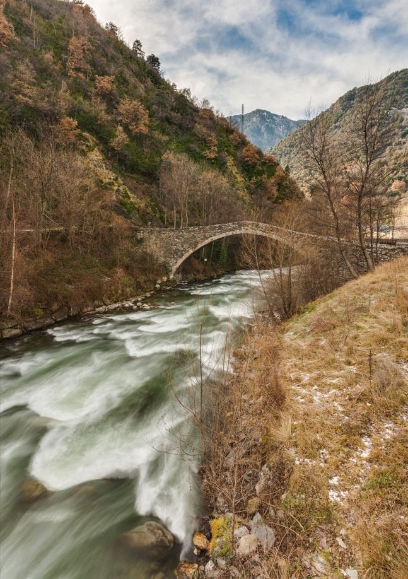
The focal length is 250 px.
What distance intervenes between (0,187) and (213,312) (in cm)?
1272

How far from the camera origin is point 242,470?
4008mm

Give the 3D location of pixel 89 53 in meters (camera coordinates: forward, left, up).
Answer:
(33.47, 15.33, 31.46)

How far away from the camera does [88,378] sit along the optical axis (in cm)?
818

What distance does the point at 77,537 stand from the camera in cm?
407

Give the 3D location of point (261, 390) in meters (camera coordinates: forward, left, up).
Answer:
(5.62, -1.29, -2.27)

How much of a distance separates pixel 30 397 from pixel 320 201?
64.0ft

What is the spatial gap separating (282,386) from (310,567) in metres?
3.09

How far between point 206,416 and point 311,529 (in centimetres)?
319

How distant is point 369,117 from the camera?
11672mm

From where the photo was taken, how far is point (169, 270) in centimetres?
2003

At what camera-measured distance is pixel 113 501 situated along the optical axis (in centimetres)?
452

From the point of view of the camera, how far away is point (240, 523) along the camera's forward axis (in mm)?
3400

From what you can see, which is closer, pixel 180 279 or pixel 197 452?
pixel 197 452

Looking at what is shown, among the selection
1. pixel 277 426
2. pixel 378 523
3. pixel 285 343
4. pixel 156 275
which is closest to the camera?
pixel 378 523

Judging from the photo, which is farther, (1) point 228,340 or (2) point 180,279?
(2) point 180,279

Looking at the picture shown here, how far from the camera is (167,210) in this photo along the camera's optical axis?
30.0 meters

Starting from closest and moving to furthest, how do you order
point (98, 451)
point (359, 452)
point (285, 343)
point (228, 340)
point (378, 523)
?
1. point (378, 523)
2. point (359, 452)
3. point (98, 451)
4. point (285, 343)
5. point (228, 340)

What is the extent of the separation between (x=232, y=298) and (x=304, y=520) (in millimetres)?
14151

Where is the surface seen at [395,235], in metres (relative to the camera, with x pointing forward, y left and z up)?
(44.28, -33.76, 9.53)

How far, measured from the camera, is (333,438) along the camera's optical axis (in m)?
3.87

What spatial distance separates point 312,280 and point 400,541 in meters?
10.7
